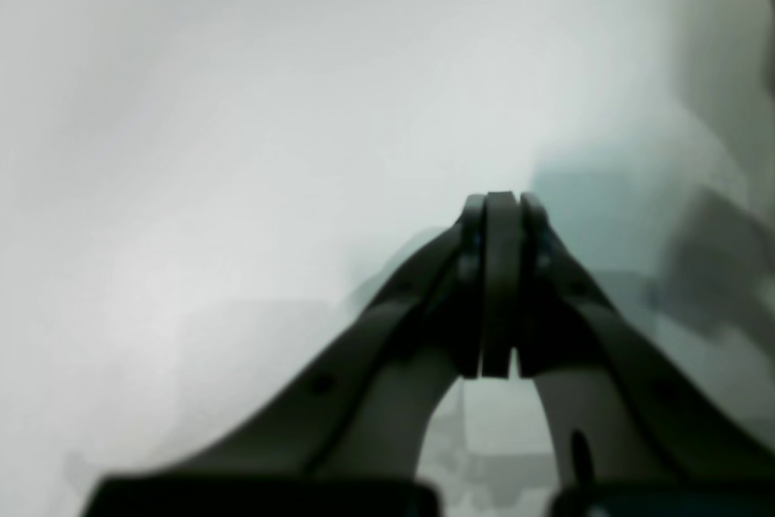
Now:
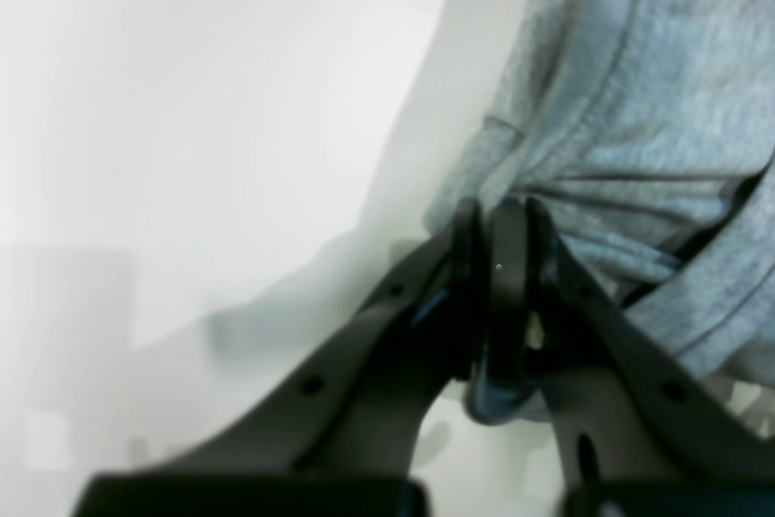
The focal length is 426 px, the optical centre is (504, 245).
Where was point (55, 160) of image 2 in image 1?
[291, 151]
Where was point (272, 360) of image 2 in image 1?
hidden
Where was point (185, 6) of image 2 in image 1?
[362, 27]
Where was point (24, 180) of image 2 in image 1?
[274, 167]
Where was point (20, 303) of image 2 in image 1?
[275, 256]
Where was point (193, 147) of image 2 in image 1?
[375, 131]
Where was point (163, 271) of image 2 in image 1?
[360, 228]
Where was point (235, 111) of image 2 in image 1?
[400, 99]
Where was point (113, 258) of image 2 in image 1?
[329, 220]
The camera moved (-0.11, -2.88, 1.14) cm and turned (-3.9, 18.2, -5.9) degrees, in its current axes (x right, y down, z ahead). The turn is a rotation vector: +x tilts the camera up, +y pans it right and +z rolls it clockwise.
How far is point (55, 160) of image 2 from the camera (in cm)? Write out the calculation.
In image 1: (291, 151)
Lens distortion: too large to triangulate
Estimated depth: about 9.8 cm
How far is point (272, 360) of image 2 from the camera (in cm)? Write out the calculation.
In image 1: hidden, so can't triangulate
Estimated depth: about 12.4 cm
